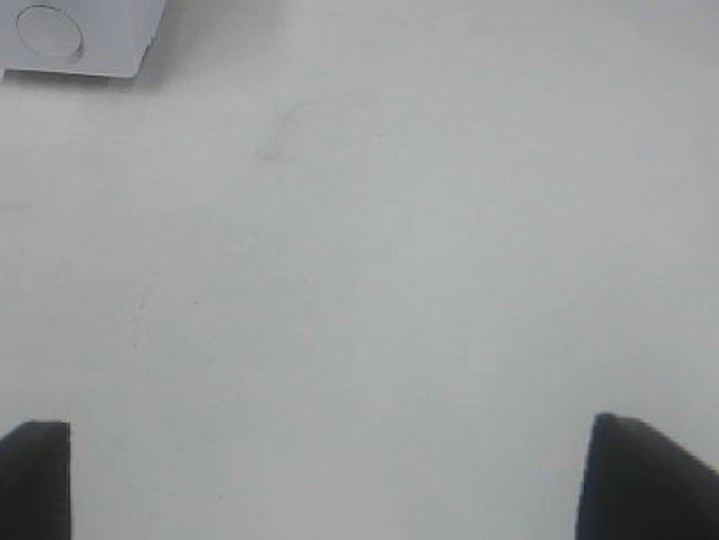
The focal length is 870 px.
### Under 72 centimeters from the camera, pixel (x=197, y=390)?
Yes

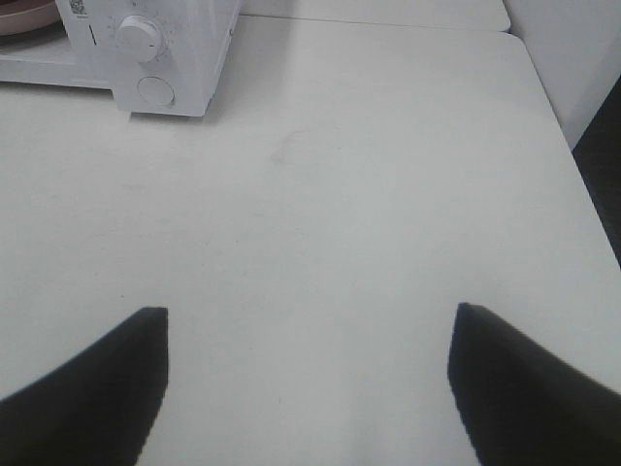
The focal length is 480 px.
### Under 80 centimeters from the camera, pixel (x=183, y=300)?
Yes

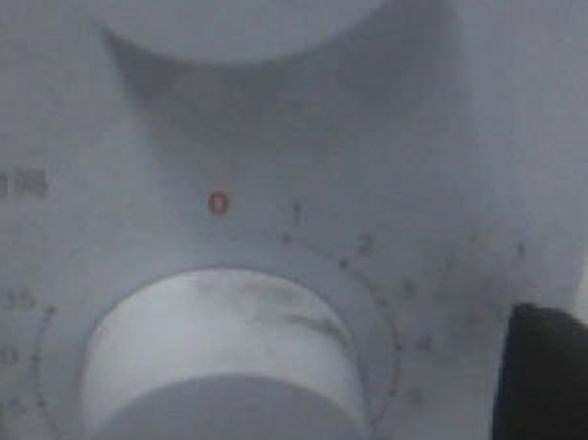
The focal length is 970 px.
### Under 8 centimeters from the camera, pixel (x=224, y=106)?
No

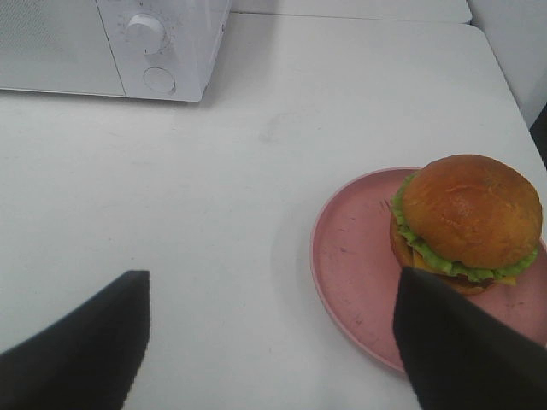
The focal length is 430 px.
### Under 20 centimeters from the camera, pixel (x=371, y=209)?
No

